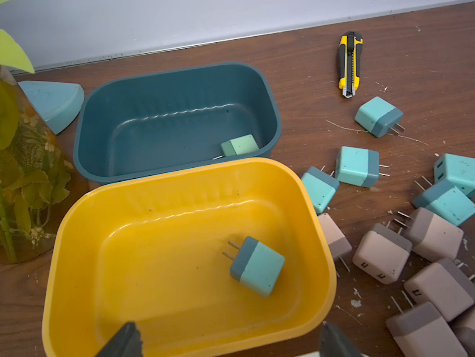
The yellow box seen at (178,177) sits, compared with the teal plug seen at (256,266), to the left in the photo.
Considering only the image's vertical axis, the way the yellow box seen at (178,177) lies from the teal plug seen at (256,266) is up.
